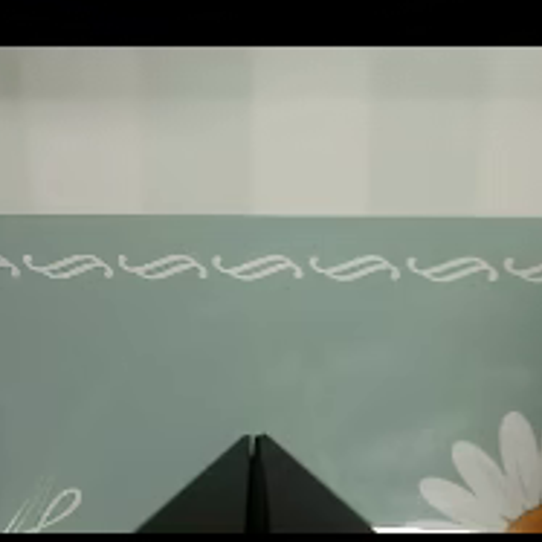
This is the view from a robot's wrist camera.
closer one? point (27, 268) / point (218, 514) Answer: point (218, 514)
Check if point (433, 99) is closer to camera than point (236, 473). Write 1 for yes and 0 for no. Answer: 0
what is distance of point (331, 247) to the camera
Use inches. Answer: 10.0
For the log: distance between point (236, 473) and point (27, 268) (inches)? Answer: 5.5
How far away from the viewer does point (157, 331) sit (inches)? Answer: 10.3
